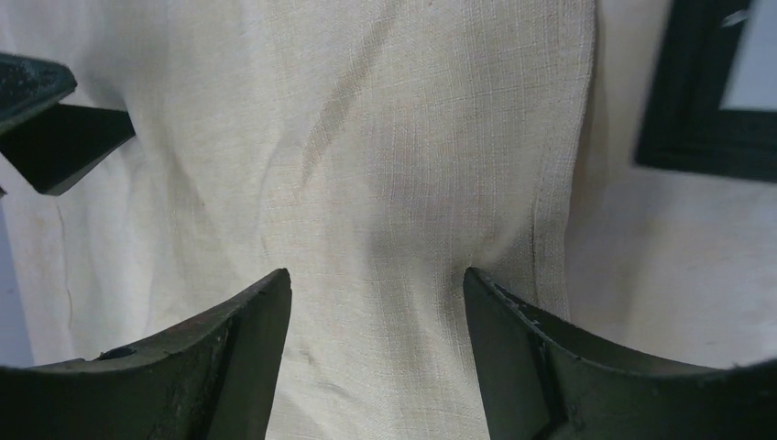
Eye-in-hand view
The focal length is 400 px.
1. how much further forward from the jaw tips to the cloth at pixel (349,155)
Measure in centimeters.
About 5.6 cm
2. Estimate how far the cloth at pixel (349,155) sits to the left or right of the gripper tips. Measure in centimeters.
1.3 cm left
